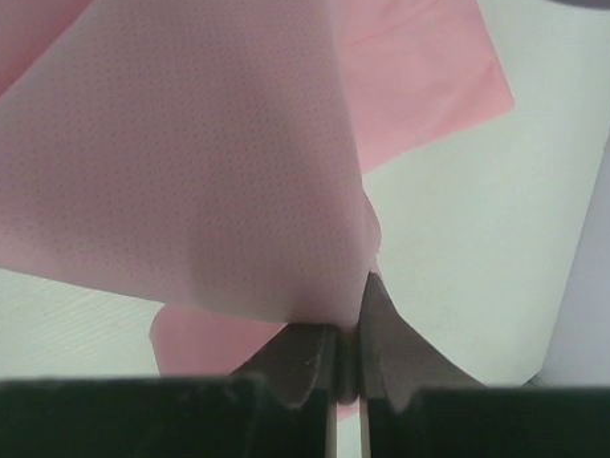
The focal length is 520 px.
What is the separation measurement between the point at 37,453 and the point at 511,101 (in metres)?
0.426

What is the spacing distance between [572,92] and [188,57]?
0.438 metres

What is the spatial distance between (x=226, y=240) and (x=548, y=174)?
46.7cm

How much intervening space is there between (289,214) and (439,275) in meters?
0.390

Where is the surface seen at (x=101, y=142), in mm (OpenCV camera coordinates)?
(-40, -17, 105)

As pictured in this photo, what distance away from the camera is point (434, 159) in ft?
1.270

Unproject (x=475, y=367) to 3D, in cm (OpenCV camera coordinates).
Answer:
(21.3, 17.2, 63.0)

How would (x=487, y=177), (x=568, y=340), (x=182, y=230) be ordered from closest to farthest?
(x=182, y=230) → (x=487, y=177) → (x=568, y=340)

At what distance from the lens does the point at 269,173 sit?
4.37 inches

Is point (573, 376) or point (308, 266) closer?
point (308, 266)

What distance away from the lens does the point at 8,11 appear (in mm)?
120

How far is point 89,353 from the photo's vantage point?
12.09 inches

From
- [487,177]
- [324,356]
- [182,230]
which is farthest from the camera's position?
[487,177]

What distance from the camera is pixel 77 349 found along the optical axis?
0.989 ft

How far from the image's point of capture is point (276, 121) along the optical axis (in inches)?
4.41

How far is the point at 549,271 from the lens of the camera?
2.017 feet

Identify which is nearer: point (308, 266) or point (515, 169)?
point (308, 266)

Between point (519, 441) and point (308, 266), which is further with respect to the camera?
point (308, 266)

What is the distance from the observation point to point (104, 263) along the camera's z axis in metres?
0.107

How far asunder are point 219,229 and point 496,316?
0.550 metres

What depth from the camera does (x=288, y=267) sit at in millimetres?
111

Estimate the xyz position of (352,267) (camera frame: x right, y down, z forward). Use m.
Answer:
(0.010, 0.008, 0.113)
